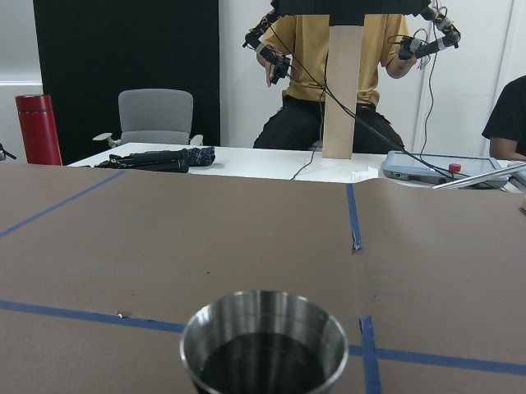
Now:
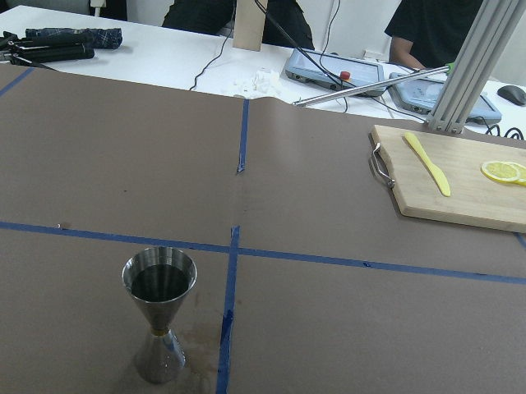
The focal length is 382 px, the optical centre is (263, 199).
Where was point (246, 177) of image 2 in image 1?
[367, 256]
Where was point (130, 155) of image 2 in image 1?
[216, 236]
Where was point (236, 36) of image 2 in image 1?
[325, 148]
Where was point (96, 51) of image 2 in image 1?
[190, 168]
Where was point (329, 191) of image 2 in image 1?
[495, 271]
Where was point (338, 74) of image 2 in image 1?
[446, 167]
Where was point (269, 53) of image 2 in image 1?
[361, 160]
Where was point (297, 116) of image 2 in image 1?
[416, 194]
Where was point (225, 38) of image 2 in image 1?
[314, 152]
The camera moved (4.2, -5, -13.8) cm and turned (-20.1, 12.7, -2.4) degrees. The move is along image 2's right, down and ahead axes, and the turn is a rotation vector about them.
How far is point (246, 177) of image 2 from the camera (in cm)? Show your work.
Same point in image 1: (367, 256)
Lens distortion: small
Without the rotation = (367, 256) rotated by (20.1, -12.7, 2.4) degrees = (280, 123)
Shift in y = 123 - 177 = -54 px
Pixels from centre = 123 - 199 = -76 px
Depth = (focal length × move down - pixels from centre × move ahead) / shift = (382 × (-5) - (-76) × (-13.8)) / (-54) = (-1910 - 1048.8) / (-54) = -2958.8 / (-54) = 54.8 cm
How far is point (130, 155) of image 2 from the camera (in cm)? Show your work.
Same point in image 1: (216, 236)
Lens distortion: small
Without the rotation = (216, 236) rotated by (20.1, -12.7, 2.4) degrees = (124, 93)
Shift in y = 93 - 155 = -62 px
Pixels from centre = 93 - 199 = -106 px
Depth = (focal length × move down - pixels from centre × move ahead) / shift = (382 × (-5) - (-106) × (-13.8)) / (-62) = (-1910 - 1462.8) / (-62) = -3372.8 / (-62) = 54.4 cm
